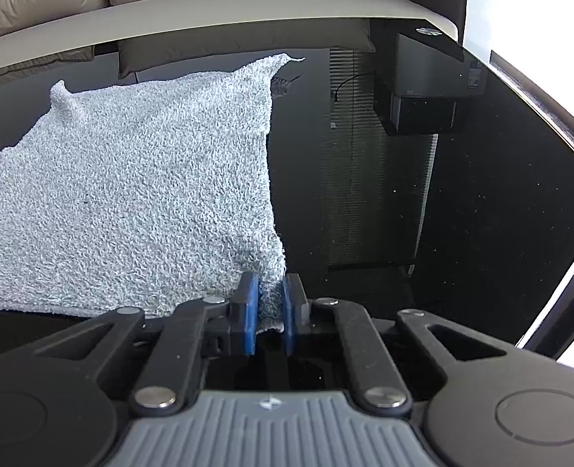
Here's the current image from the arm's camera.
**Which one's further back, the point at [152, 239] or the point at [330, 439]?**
the point at [152, 239]

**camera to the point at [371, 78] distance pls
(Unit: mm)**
355 mm

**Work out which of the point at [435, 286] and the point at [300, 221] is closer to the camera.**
the point at [435, 286]

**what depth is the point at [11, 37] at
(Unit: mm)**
959 mm

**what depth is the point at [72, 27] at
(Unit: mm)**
870 mm

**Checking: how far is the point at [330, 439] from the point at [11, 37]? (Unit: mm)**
1474 mm

